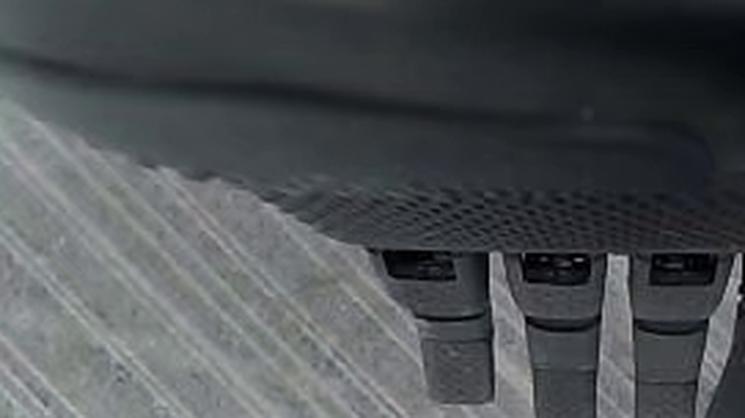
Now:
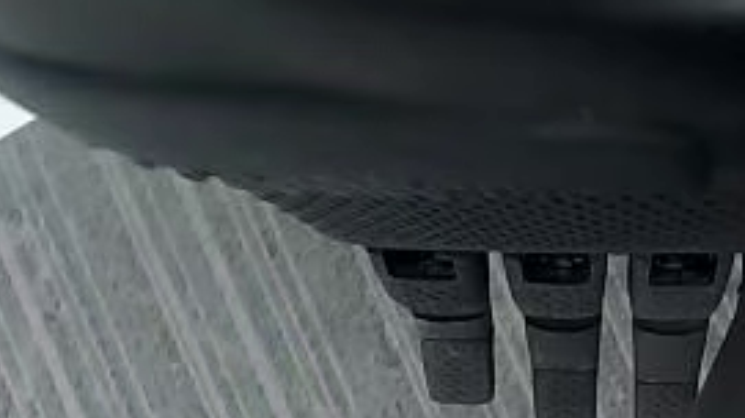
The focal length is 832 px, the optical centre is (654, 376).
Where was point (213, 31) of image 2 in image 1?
on the gripper
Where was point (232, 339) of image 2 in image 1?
out of view
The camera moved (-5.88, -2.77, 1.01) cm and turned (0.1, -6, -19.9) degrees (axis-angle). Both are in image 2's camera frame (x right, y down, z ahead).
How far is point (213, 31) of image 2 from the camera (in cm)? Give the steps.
In image 1: it moves with the camera, so can't triangulate
Depth by eye ≈ 5.5 cm
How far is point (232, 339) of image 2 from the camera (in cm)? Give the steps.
In image 1: out of view, so can't triangulate
Depth by eye ≈ 58.3 cm
